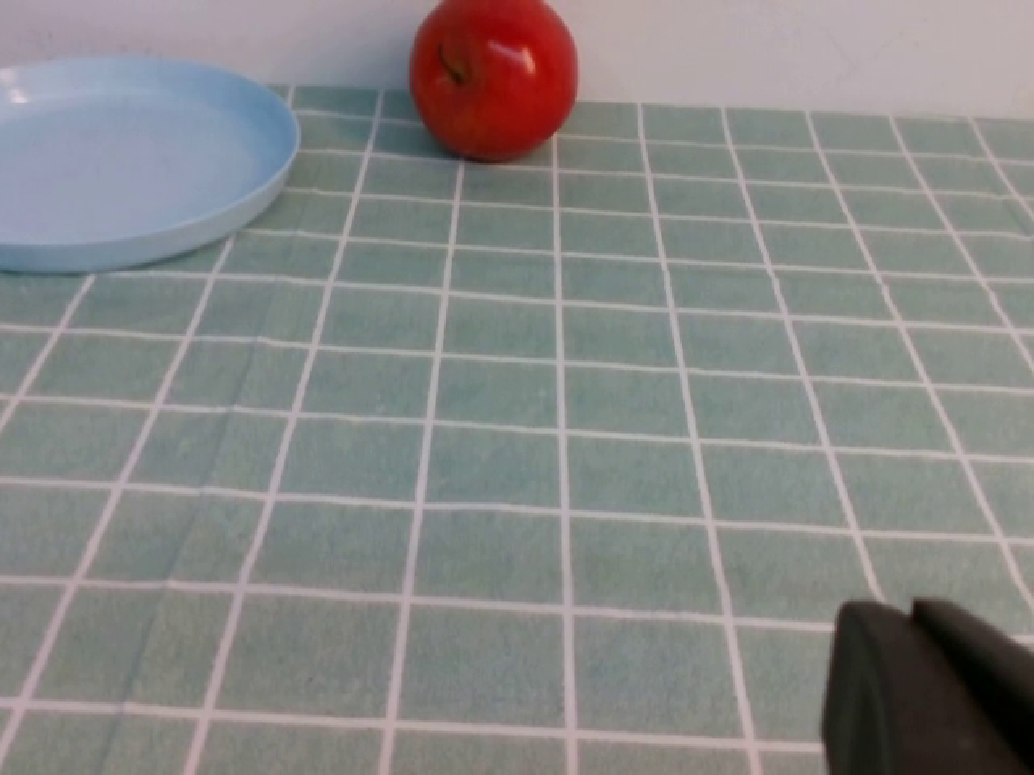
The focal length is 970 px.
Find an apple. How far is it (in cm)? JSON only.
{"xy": [493, 78], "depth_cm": 42.6}
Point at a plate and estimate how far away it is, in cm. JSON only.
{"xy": [113, 154], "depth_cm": 43.9}
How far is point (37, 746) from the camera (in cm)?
24.3
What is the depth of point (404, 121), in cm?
48.4
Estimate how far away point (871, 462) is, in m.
0.34
